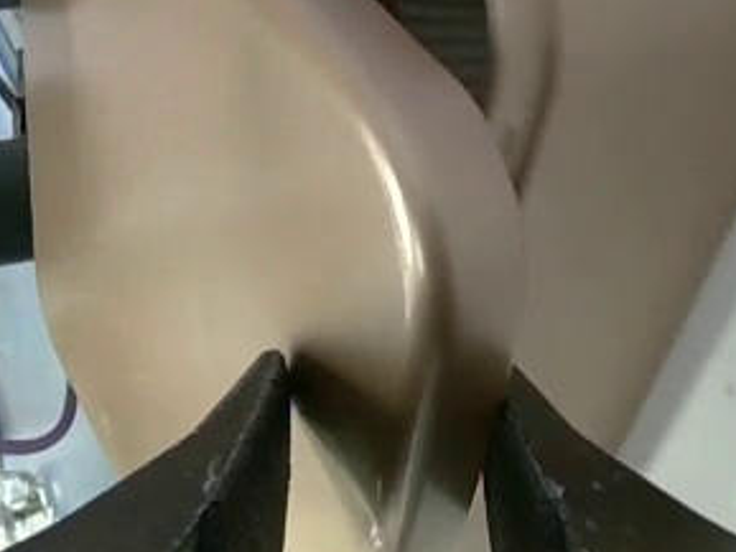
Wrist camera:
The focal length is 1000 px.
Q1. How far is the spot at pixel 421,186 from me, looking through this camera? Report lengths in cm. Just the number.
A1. 11.0

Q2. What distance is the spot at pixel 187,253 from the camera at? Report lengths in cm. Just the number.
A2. 17.9

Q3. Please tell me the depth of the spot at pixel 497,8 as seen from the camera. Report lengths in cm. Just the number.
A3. 11.8

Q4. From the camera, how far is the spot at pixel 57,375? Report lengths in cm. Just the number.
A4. 66.5

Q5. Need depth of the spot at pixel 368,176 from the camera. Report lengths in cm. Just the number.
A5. 11.5

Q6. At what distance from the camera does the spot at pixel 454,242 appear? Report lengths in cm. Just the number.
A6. 11.0

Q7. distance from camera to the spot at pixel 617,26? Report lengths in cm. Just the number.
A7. 12.3

